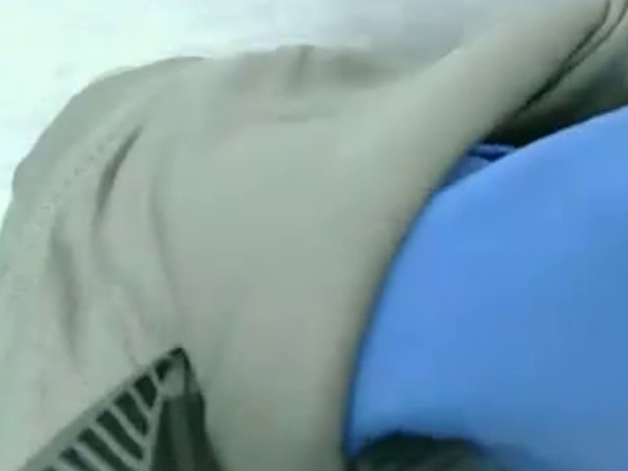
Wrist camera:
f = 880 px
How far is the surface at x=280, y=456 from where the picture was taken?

I'd say 0.113 m.

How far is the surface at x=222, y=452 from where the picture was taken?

I'd say 0.120 m.

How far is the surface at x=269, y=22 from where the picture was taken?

I'd say 0.344 m.

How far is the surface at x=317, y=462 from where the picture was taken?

I'd say 0.110 m.

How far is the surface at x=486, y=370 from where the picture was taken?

I'd say 0.107 m.

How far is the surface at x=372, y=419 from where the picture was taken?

I'd say 0.108 m.

